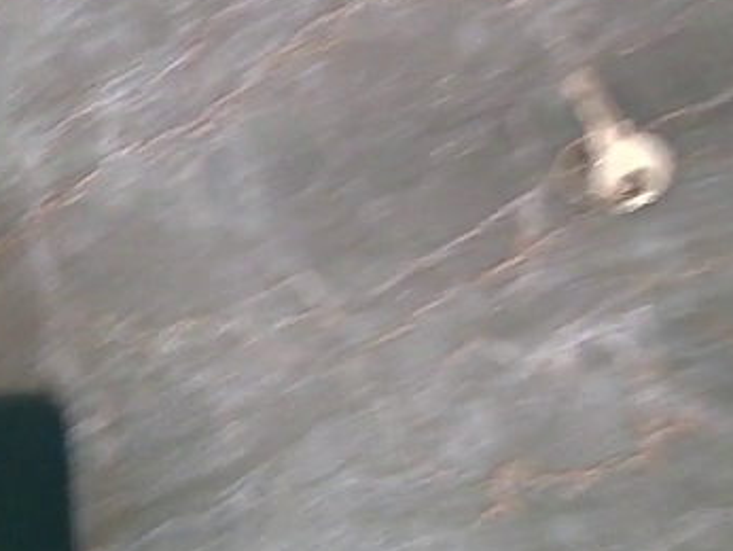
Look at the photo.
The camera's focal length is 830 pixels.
Query: Please compute the straight-line distance between the key near 617,162 and pixel 56,537.
Result: 0.167 meters
Query: Please compute the straight-line distance between pixel 306,26 and pixel 390,524.
Result: 0.119 meters
Query: Please compute the straight-line distance between pixel 342,340 and pixel 424,397.
Result: 0.024 meters
Query: Please compute the straight-line distance between pixel 306,407 and pixel 399,299.
Result: 0.034 meters
Query: Quick one: depth of the key near 617,162?
Result: 0.170 meters
